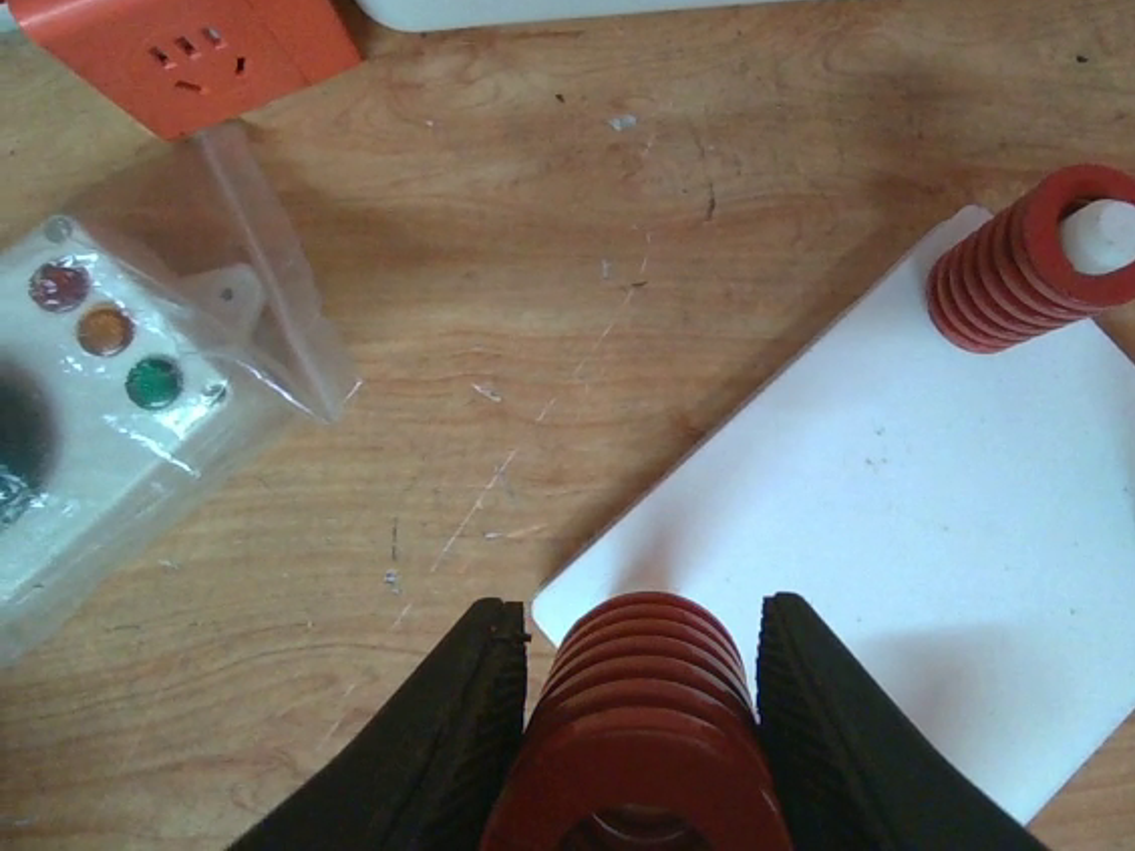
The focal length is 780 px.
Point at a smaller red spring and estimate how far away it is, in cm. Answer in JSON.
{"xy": [1047, 258], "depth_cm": 15.3}
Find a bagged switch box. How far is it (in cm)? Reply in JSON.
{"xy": [121, 411], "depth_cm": 16.9}
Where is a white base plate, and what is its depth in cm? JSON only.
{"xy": [944, 530], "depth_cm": 19.6}
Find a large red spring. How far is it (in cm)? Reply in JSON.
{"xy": [644, 721], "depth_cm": 7.6}
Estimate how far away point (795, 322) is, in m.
0.218
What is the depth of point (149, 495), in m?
0.172
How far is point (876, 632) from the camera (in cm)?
19.2
